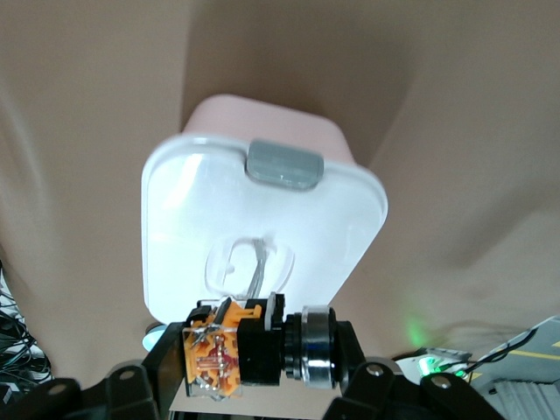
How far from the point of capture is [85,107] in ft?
1.35

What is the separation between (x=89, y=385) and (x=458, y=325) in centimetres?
116.5

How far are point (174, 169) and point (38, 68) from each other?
0.24m

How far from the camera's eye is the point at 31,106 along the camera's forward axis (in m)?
0.41

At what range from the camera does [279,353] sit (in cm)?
14.2

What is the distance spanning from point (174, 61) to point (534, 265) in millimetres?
720

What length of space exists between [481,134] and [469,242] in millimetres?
234

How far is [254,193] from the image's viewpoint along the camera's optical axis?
12.26 inches

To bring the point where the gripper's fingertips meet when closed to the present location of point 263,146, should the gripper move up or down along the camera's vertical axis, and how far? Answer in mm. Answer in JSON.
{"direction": "up", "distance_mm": 114}

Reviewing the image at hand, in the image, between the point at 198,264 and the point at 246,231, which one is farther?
the point at 198,264

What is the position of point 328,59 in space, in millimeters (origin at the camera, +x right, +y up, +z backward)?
(52, 169, -376)

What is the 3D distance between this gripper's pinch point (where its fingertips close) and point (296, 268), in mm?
238

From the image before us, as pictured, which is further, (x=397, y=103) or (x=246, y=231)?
(x=397, y=103)

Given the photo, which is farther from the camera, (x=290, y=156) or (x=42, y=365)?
(x=42, y=365)

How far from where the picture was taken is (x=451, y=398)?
0.310 feet

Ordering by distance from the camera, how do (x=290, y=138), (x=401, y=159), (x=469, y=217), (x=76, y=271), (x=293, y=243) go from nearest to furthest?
(x=290, y=138)
(x=293, y=243)
(x=401, y=159)
(x=469, y=217)
(x=76, y=271)

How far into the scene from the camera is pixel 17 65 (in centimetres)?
37.6

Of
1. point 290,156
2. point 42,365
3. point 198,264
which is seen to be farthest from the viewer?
point 42,365

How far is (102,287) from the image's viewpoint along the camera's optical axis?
69.5 centimetres

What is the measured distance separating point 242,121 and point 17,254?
1.810 feet

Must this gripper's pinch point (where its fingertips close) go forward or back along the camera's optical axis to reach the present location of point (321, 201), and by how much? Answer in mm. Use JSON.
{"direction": "forward", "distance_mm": 154}

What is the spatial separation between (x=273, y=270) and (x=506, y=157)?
36.3 centimetres

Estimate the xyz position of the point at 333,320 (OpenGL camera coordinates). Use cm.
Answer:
(2.3, -4.9, -15.0)

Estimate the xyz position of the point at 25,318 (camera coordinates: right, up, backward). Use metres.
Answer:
(-0.604, -0.252, -0.791)

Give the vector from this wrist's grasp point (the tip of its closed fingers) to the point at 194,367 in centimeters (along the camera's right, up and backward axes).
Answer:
(-2.7, -0.7, 1.9)

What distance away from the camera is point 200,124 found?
0.33 meters

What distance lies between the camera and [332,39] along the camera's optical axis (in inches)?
14.21
